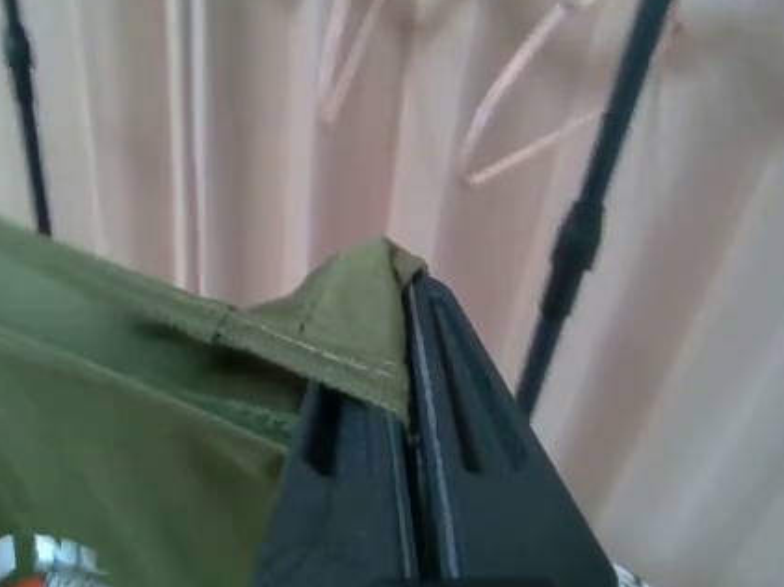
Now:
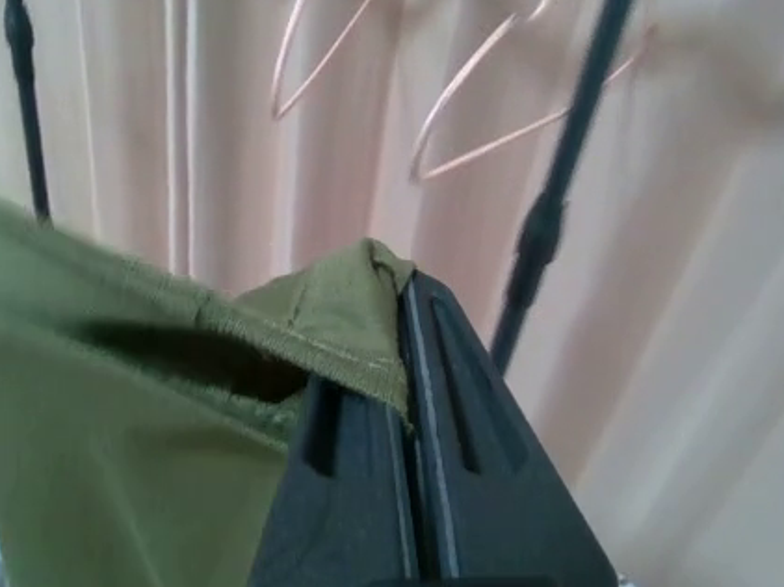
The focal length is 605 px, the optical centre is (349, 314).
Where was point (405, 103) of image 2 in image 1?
[421, 111]
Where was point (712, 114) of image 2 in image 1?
[743, 113]
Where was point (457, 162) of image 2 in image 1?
[476, 170]
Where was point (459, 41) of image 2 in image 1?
[478, 44]
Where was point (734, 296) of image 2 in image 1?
[767, 301]
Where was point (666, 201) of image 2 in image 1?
[695, 205]
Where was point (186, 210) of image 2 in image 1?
[193, 227]
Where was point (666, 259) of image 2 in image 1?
[695, 264]
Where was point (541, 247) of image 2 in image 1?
[579, 254]
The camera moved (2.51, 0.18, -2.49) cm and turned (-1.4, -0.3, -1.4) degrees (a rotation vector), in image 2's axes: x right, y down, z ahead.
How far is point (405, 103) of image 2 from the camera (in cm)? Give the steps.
Same point in image 1: (421, 111)
Lens distortion: small
Corrected for the turn = (421, 111) rotated by (1.4, 0.3, 1.4) degrees = (430, 96)
Parallax in x = 430 - 405 = 25 px
Pixels from centre = 430 - 349 = 81 px
Depth = (focal length * move right - pixels from centre * move ahead) / parallax = (605 * 2.51 - 81 * (-2.49)) / 25 = (1518.55 - (-201.69)) / 25 = 1720.24 / 25 = 68.8 cm
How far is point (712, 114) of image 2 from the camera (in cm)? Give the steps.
Same point in image 1: (743, 113)
Lens distortion: small
Corrected for the turn = (743, 113) rotated by (1.4, 0.3, 1.4) degrees = (756, 106)
Parallax in x = 756 - 712 = 44 px
Pixels from centre = 756 - 349 = 407 px
Depth = (focal length * move right - pixels from centre * move ahead) / parallax = (605 * 2.51 - 407 * (-2.49)) / 44 = (1518.55 - (-1013.43)) / 44 = 2531.98 / 44 = 57.5 cm
